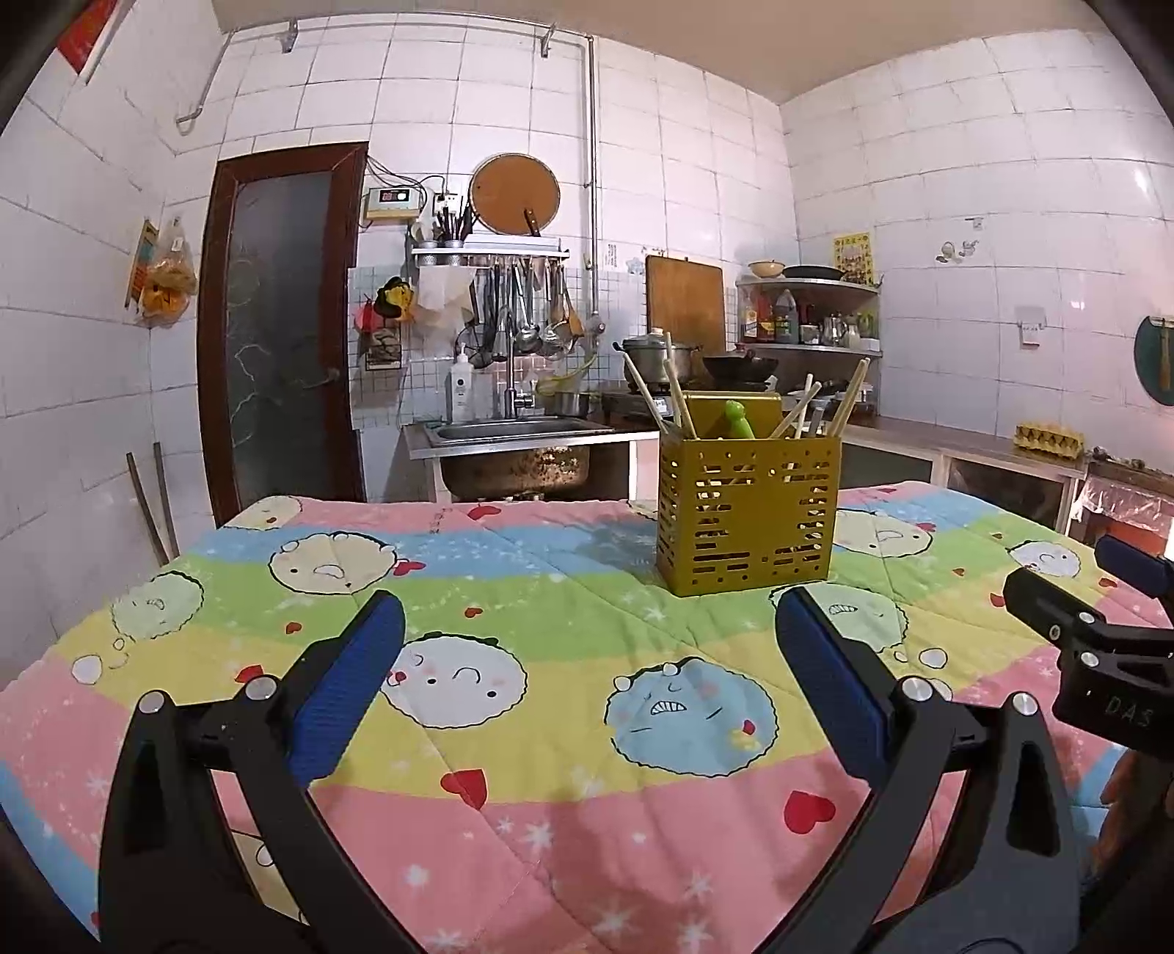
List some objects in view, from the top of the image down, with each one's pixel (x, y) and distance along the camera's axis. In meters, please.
- round wooden cutting board: [502, 189], 1.525 m
- brown door: [280, 238], 1.252 m
- metal ladle: [527, 337], 1.602 m
- metal cooking pot: [648, 353], 1.521 m
- black wok: [747, 368], 1.647 m
- metal cooking pot: [556, 403], 1.739 m
- white soap bottle: [459, 409], 1.592 m
- green plastic utensil: [734, 412], 0.399 m
- metal sink: [531, 427], 1.461 m

